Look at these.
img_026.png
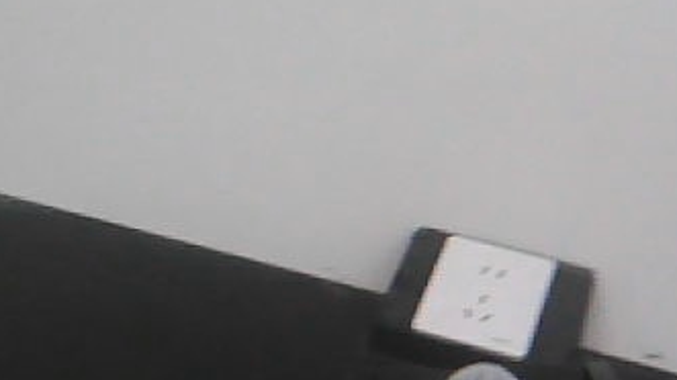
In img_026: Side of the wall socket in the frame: right.
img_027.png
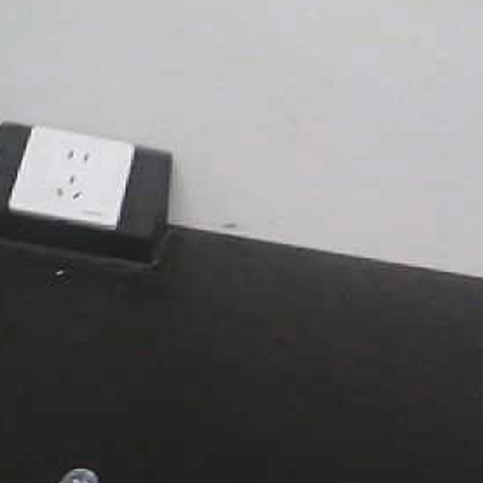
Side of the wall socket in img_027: left.
